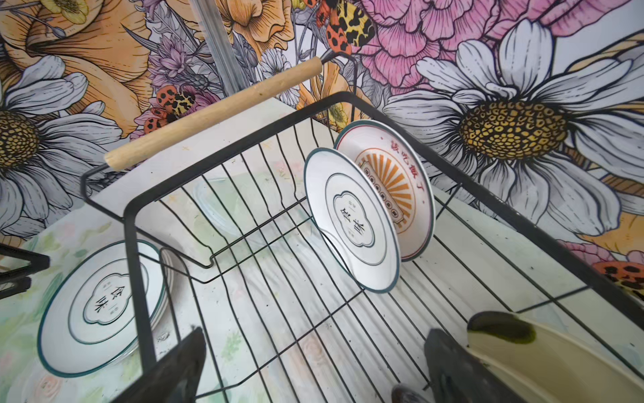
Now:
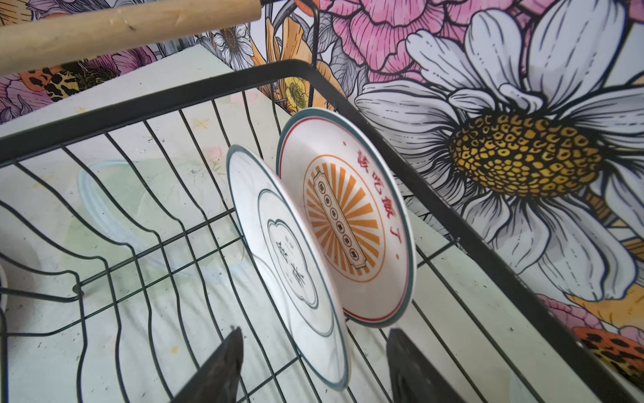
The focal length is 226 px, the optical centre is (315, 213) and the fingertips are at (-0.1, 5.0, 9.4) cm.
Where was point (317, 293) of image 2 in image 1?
[374, 232]
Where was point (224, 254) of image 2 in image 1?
[300, 230]
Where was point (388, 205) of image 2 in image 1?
[413, 169]
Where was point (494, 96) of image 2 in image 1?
[483, 91]
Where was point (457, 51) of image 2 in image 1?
[452, 66]
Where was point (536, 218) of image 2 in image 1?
[535, 174]
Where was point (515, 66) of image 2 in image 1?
[493, 71]
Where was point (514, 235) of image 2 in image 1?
[523, 191]
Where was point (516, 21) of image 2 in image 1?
[486, 44]
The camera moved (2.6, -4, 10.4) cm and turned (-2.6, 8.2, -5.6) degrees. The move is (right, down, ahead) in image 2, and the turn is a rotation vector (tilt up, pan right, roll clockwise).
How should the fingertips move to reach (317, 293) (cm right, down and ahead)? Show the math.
Same point in image 1: (374, 232)
Lens distortion: small
With the camera's turn undone = (374, 232) rotated by (2.6, -8.2, 5.6) degrees = (339, 225)
Disparity in y = 225 − 293 = -68 px
Pixels from centre = 225 − 213 = 12 px
Depth = (focal length × move down − pixels from centre × move ahead) ÷ disparity = (226 × (-4) − 12 × 10.4) ÷ (-68) = (-904 − 124.8) ÷ (-68) = -1028.8 ÷ (-68) = 15.1 cm
Right of the camera ≈ 0.1 cm
Down from the camera ≈ 5.0 cm
From the fingertips = (right, down, depth) − fingertips = (0.1, 5.0, 15.1) − (-0.1, 5.0, 9.4) = (0.2, 0.0, 5.7) cm
Between the fingers? no
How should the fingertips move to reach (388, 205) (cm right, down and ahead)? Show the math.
Same point in image 1: (413, 169)
Lens distortion: small, but non-square pixels can throw off triangulation
Depth by eye ≈ 13.7 cm
Right of the camera = (x − centre x) × depth ÷ focal length = (388 − 315) × 13.7 ÷ 226 = 4.4 cm
Down from the camera = (y − centre y) × depth ÷ focal length = (205 − 213) × 13.7 ÷ 226 = -0.5 cm
From the fingertips = (right, down, depth) − fingertips = (4.4, -0.5, 13.7) − (-0.1, 5.0, 9.4) = (4.5, -5.5, 4.3) cm
Between the fingers? no
